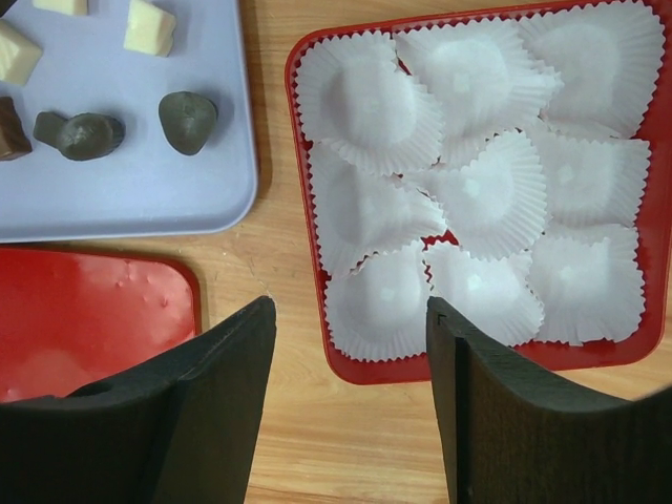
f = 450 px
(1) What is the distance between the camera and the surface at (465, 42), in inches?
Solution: Around 9.4 in.
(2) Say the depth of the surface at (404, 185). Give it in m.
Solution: Close to 0.248 m.
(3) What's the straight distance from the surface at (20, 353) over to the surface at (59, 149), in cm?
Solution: Approximately 16.2 cm.
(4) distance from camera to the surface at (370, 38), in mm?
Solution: Around 223 mm.
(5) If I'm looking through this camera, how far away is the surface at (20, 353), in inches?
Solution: It's about 13.3 in away.
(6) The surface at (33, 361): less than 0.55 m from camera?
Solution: Yes
